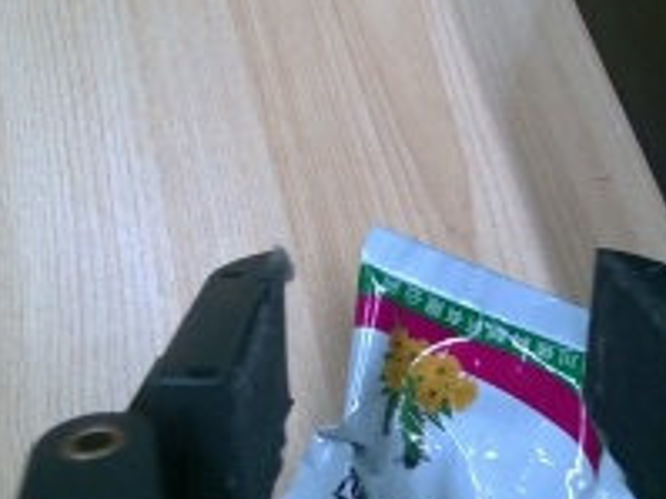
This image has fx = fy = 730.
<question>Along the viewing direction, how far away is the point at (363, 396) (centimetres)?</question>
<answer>Approx. 14.0 centimetres.</answer>
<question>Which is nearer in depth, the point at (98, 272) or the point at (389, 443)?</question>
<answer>The point at (389, 443).</answer>
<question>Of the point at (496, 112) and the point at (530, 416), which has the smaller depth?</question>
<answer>The point at (530, 416).</answer>
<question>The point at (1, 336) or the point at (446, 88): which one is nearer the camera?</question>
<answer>The point at (1, 336).</answer>
